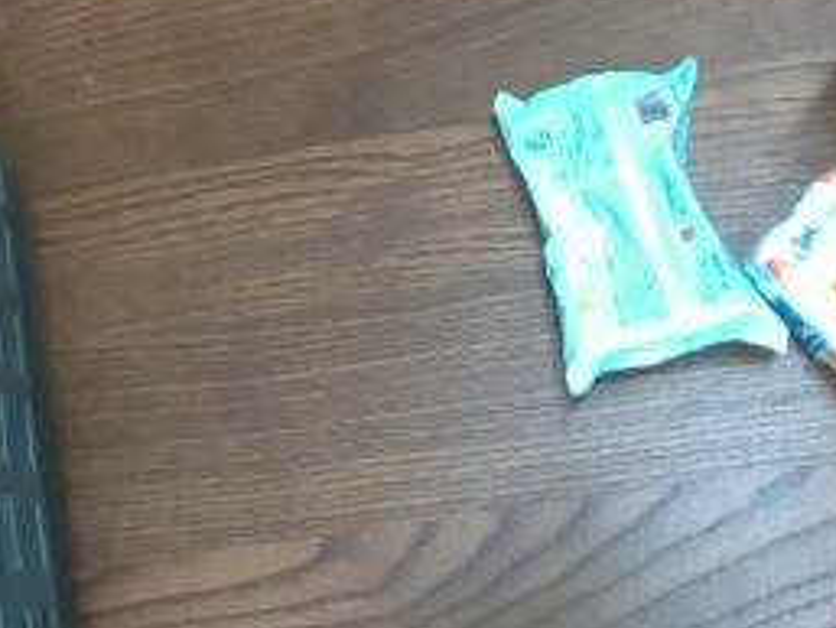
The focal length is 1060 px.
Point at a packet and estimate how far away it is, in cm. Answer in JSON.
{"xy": [655, 297], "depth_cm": 39.1}
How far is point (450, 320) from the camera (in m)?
0.428
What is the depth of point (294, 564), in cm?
40.6
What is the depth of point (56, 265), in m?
0.464
